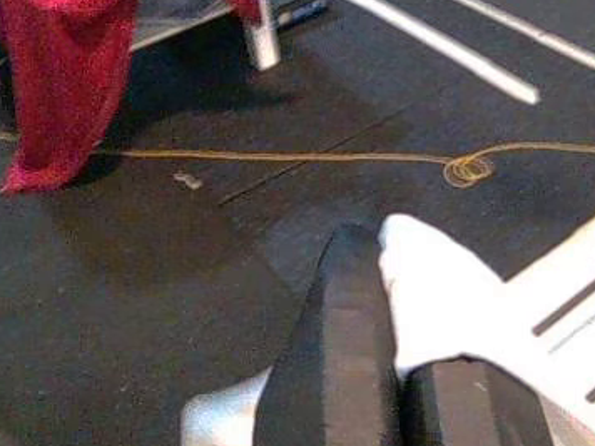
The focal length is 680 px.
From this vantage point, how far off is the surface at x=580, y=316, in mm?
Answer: 1035 mm
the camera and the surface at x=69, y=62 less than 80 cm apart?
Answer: no
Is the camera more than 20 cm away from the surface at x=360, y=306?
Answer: no
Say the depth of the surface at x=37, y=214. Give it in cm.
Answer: 125.8 cm
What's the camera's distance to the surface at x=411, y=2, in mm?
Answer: 1696 mm
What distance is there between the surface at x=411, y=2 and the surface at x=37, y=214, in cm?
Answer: 104.1 cm
